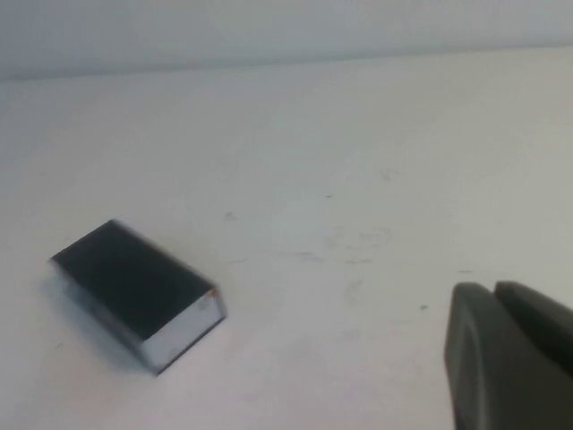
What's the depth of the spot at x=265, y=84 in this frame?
65.8 centimeters.
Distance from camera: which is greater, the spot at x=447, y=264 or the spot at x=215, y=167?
The spot at x=215, y=167.
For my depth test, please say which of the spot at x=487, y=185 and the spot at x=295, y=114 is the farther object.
The spot at x=295, y=114.
